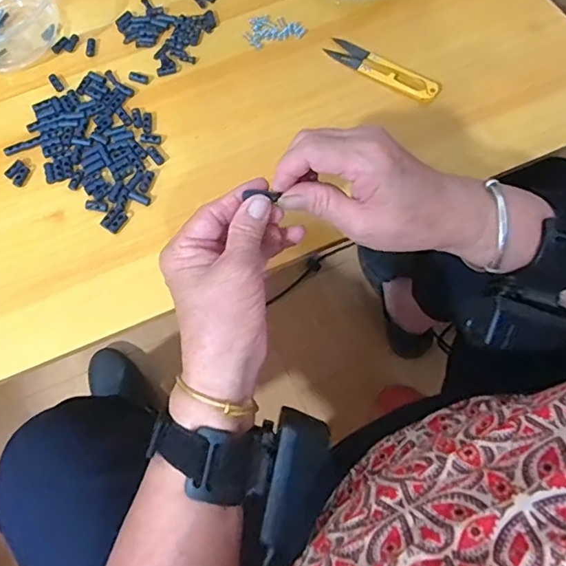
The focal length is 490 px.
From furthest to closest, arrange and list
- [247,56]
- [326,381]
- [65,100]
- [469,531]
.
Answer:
1. [326,381]
2. [247,56]
3. [65,100]
4. [469,531]

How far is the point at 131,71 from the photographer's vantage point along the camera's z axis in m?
0.40

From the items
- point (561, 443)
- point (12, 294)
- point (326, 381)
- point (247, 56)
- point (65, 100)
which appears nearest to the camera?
point (561, 443)

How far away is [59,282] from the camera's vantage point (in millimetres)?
360

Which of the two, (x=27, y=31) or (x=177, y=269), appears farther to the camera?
(x=27, y=31)

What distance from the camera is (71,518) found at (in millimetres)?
360

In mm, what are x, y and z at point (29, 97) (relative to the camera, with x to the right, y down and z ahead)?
(-228, -166, 385)

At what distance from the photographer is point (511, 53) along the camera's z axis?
449 mm

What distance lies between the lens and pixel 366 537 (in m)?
0.25

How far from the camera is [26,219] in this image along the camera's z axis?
0.36 meters

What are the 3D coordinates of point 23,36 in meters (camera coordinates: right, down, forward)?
(-0.246, -0.234, 0.395)

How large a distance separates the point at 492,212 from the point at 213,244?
160mm

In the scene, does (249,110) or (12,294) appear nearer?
(12,294)

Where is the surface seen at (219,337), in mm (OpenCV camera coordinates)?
(-37, 28, 269)

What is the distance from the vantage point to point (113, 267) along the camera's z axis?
369 millimetres

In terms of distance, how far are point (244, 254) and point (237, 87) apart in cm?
21.9

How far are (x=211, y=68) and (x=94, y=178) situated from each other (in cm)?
15.2

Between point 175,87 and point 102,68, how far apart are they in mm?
72

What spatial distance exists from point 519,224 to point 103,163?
0.30 meters

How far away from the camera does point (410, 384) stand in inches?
32.94

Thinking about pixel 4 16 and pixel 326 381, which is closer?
pixel 4 16

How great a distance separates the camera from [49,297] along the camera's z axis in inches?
14.03

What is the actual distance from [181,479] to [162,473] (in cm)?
1.2
